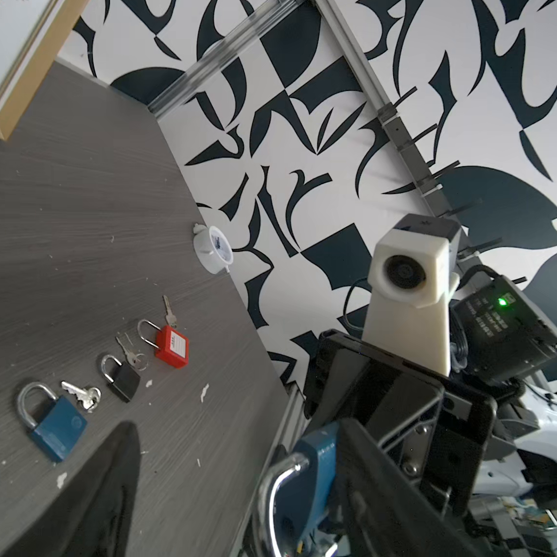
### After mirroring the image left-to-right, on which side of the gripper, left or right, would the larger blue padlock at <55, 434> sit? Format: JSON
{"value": "right"}

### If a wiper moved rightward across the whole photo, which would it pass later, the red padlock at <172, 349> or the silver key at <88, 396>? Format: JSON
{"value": "the red padlock"}

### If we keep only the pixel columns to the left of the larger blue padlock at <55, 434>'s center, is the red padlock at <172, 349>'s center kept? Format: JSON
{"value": "no"}

